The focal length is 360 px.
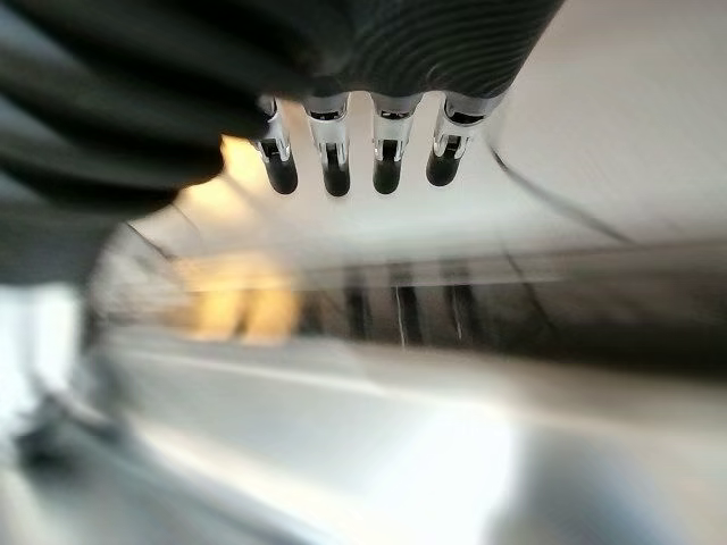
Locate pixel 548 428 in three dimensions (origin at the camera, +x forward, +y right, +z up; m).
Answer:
(0.277, 0.155, -0.107)

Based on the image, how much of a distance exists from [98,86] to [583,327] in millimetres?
324

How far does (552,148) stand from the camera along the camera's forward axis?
269mm

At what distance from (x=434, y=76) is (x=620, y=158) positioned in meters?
0.255

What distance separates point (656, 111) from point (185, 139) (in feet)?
0.972

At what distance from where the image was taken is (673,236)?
0.817 ft

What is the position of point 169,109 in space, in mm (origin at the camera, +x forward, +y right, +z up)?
(72, -35, 36)

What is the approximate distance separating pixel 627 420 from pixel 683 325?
0.255ft

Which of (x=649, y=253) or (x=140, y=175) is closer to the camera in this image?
(x=140, y=175)

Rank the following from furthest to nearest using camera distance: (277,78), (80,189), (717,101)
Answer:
1. (717,101)
2. (80,189)
3. (277,78)

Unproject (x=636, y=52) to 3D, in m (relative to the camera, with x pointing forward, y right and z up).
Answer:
(0.226, 0.185, 0.151)

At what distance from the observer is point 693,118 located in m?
0.224

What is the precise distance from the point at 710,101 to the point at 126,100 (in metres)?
0.317

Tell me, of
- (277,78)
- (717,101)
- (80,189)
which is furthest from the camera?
(717,101)

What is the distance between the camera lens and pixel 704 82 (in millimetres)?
216

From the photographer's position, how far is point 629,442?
0.821ft

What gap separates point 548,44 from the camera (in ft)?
0.816

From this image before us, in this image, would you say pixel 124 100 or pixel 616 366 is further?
pixel 616 366

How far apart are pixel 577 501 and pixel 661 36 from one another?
31.0 cm

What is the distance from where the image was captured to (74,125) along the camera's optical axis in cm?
7.1

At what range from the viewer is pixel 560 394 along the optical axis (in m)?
0.279

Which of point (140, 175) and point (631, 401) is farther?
point (631, 401)

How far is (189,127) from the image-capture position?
0.068 meters
